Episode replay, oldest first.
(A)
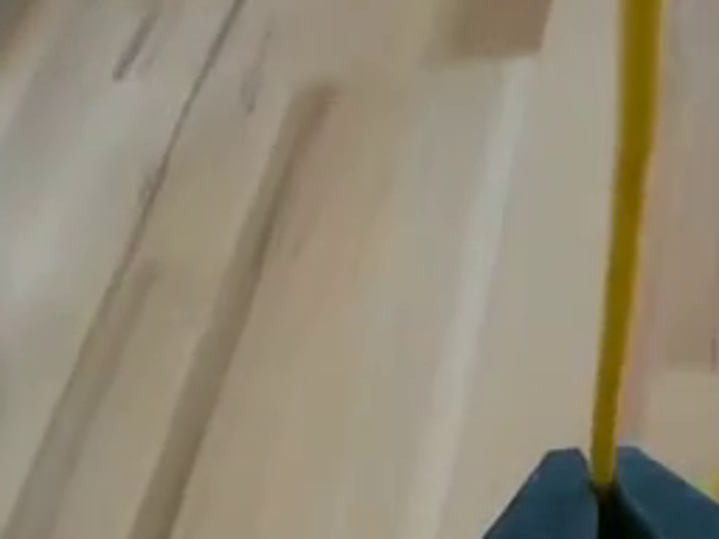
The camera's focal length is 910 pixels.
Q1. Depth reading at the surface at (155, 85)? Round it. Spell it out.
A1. thirty-seven centimetres

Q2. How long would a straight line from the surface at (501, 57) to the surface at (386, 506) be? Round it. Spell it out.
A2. fifteen centimetres

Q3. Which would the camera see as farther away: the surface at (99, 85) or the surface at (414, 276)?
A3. the surface at (99, 85)

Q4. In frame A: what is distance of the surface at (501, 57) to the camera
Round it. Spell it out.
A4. thirty centimetres

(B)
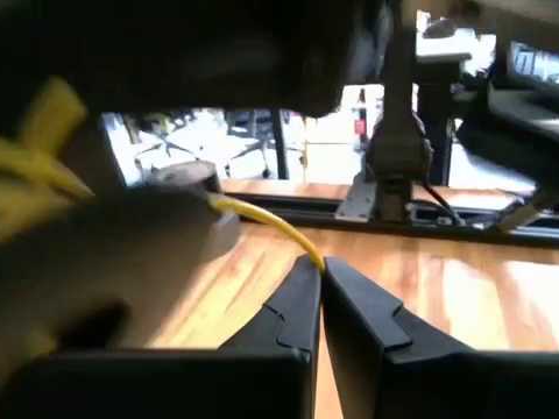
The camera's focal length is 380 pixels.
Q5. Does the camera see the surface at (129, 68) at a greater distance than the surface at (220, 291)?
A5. no

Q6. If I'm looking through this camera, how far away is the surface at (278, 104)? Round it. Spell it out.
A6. nine centimetres

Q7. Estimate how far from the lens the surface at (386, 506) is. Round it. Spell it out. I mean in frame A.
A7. twenty-two centimetres

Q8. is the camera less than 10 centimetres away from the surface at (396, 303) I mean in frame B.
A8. yes

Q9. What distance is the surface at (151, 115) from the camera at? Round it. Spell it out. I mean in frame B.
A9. seven centimetres

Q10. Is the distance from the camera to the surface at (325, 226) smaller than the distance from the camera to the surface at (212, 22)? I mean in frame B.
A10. no

